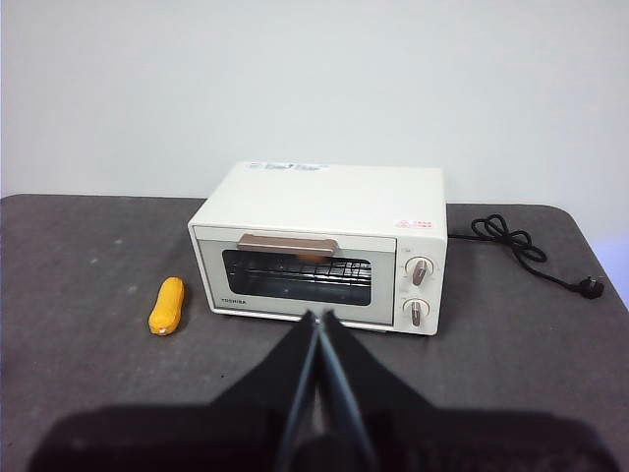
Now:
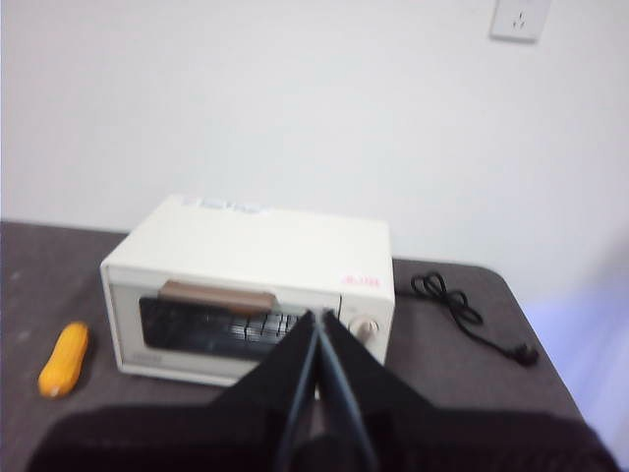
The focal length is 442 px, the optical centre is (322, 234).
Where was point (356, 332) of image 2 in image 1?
[411, 272]
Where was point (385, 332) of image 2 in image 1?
[440, 269]
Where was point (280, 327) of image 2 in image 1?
[345, 270]
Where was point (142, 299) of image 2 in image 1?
[224, 251]
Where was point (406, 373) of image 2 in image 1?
[467, 308]
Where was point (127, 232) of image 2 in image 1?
[205, 197]
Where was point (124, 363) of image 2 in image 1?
[215, 306]
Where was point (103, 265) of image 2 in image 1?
[190, 224]
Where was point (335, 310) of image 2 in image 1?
[391, 252]
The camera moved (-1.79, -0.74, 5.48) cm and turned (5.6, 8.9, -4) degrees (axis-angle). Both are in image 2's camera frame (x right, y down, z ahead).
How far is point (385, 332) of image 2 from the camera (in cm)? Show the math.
In image 1: (440, 269)
Lens distortion: small
Without the rotation = (440, 269) rotated by (-5.6, -8.9, 4) degrees = (366, 317)
Disparity in x = 366 − 385 = -19 px
Pixels from centre = 366 − 322 = 44 px
Depth = (focal length × move right − pixels from centre × move ahead) ÷ disparity = (442 × (-1.79) − 44 × 5.48) ÷ (-19) = (-791.18 − 241.12) ÷ (-19) = -1032.3 ÷ (-19) = 54.3 cm
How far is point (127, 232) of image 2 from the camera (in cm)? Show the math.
In image 1: (205, 197)
Lens distortion: small
Without the rotation = (205, 197) rotated by (-5.6, -8.9, 4) degrees = (130, 229)
Disparity in x = 130 − 127 = 3 px, too small to triangulate
Depth ≈ 98.7 cm
